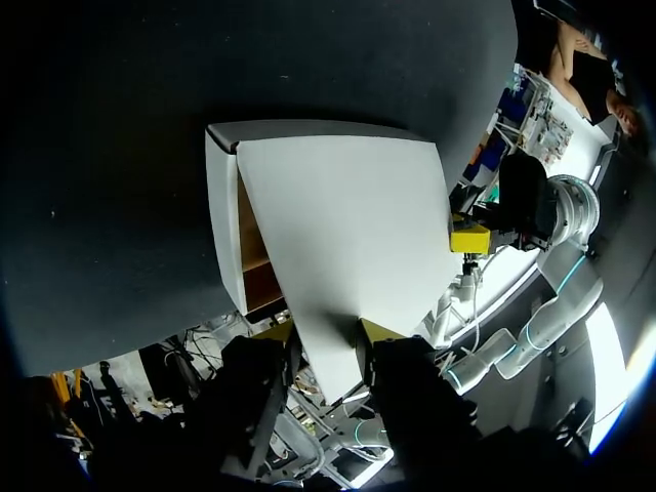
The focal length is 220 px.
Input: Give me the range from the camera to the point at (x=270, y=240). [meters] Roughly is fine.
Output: 0.08 m.
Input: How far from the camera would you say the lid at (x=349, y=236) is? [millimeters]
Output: 98 mm.
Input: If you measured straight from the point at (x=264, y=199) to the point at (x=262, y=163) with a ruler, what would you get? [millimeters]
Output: 13 mm.
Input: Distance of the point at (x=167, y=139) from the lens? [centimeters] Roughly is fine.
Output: 8 cm.
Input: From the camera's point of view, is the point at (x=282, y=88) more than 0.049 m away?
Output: Yes.
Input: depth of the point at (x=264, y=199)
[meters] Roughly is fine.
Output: 0.07 m.
